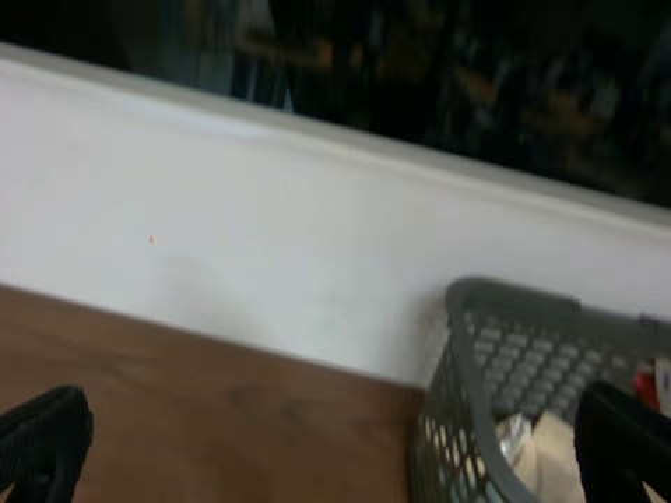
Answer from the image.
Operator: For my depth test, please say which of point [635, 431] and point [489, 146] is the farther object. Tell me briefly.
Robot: I'd go with point [489, 146].
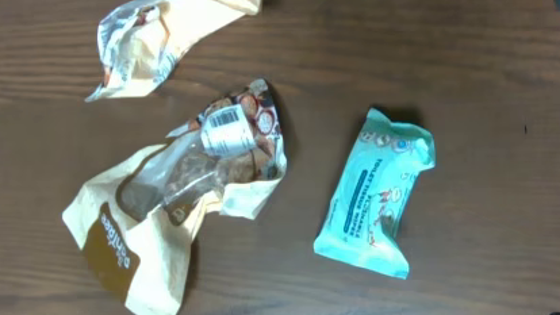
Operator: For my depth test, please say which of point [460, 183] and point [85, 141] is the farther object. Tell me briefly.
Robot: I'd go with point [85, 141].
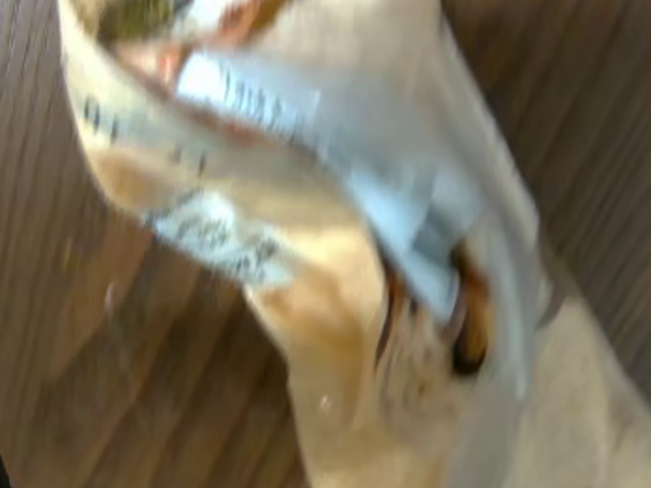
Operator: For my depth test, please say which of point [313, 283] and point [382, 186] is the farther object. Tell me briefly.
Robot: I'd go with point [313, 283].
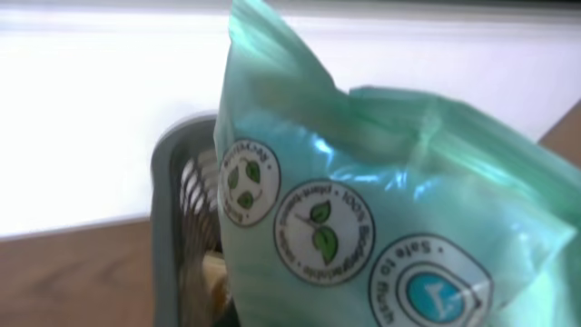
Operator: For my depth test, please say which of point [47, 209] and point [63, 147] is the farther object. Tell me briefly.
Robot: I'd go with point [47, 209].
